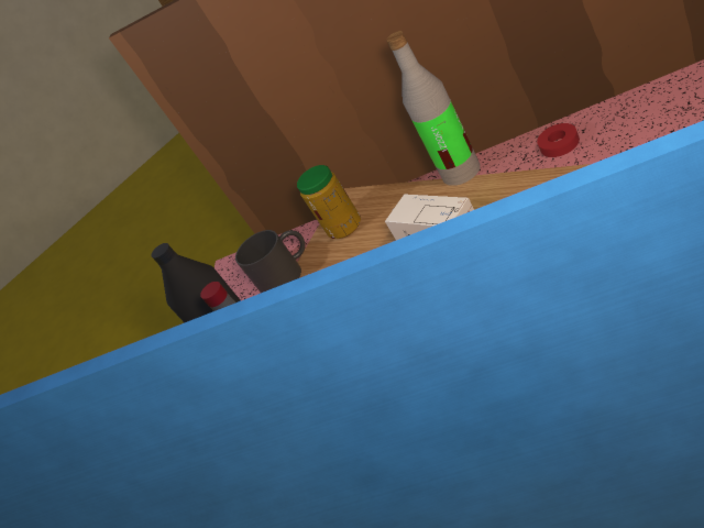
the mug at (273, 263) distance from viewpoint:
140 centimetres
the jar at (328, 201) range from camera:
142 centimetres
depth at the bottle at (433, 117):
133 centimetres
the point at (327, 201) depth value:
142 centimetres
depth at the point at (408, 79):
130 centimetres
the point at (488, 45) to the point at (408, 95) depth separation:
28 centimetres
distance camera to the point at (462, 155):
139 centimetres
